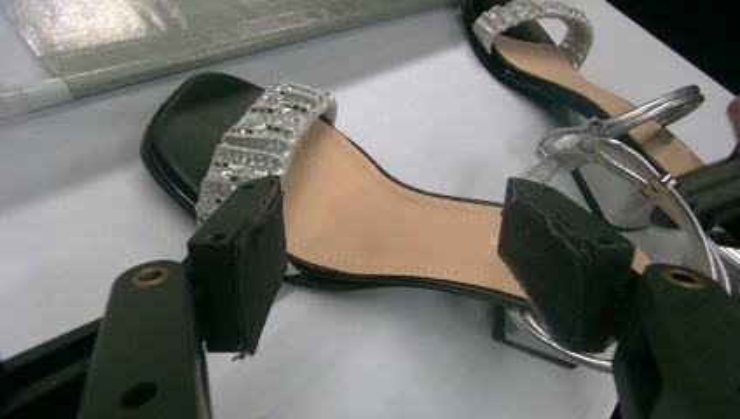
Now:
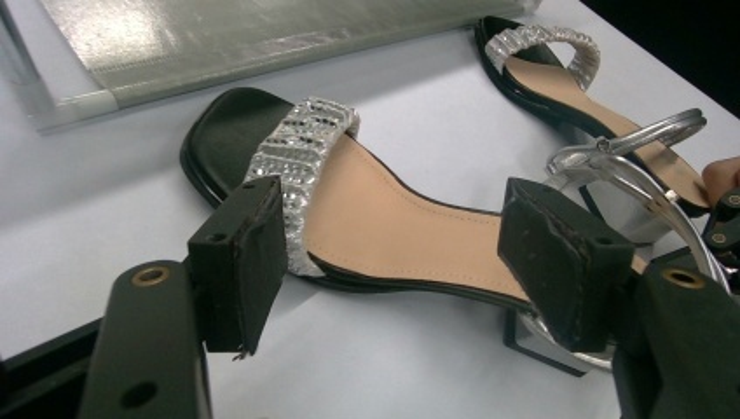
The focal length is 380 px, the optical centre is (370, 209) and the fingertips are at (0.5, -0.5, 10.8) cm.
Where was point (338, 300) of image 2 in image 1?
[316, 298]
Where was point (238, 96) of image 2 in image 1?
[204, 83]
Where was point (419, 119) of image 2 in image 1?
[403, 103]
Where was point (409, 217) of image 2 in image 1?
[391, 208]
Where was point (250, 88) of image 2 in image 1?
[218, 73]
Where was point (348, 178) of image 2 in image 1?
[324, 169]
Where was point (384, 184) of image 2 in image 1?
[365, 173]
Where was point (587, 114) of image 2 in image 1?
[579, 94]
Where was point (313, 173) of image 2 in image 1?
[281, 165]
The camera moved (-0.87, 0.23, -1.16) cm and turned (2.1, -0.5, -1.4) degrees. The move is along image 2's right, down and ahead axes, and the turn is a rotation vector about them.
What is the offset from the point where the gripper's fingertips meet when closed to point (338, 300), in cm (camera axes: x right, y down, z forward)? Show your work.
Match in image 1: (316, 298)
Lens distortion: small
With the camera's turn undone = (316, 298) rotated by (-2.1, 0.5, 1.4) degrees = (317, 311)
Shift in x = 317 - 338 = -21 px
Pixels from centre = 317 - 370 = -53 px
Depth = (focal length × move right - pixels from centre × move ahead) / shift = (380 × (-0.87) - (-53) × (-1.16)) / (-21) = (-330.6 - 61.48) / (-21) = -392.08 / (-21) = 18.7 cm
Right of the camera = (x - centre x) × depth / focal length = (338 - 370) × 18.7 / 380 = -1.6 cm
Down from the camera = (y - centre y) × depth / focal length = (300 - 209) × 18.7 / 380 = 4.5 cm
Offset = (right, down, depth) - fingertips = (-1.6, 4.5, 18.7) - (0.5, -0.5, 10.8) = (-2.1, 5.0, 7.9) cm
Is that point where the fingertips would close? no
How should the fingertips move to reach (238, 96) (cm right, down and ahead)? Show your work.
Match in image 1: (204, 83)
Lens distortion: small
With the camera's turn undone = (204, 83) rotated by (-2.1, 0.5, 1.4) degrees = (213, 95)
Shift in x = 213 - 238 = -25 px
Pixels from centre = 213 - 370 = -157 px
Depth = (focal length × move right - pixels from centre × move ahead) / shift = (380 × (-0.87) - (-157) × (-1.16)) / (-25) = (-330.6 - 182.12) / (-25) = -512.72 / (-25) = 20.5 cm
Right of the camera = (x - centre x) × depth / focal length = (238 - 370) × 20.5 / 380 = -7.1 cm
Down from the camera = (y - centre y) × depth / focal length = (96 - 209) × 20.5 / 380 = -6.1 cm
Offset = (right, down, depth) - fingertips = (-7.1, -6.1, 20.5) - (0.5, -0.5, 10.8) = (-7.6, -5.6, 9.7) cm
Is that point where the fingertips would close? no
